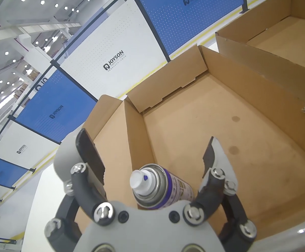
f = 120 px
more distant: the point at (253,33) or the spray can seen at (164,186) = The point at (253,33)
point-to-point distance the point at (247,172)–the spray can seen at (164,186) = 13 centimeters
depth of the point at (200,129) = 23 centimeters
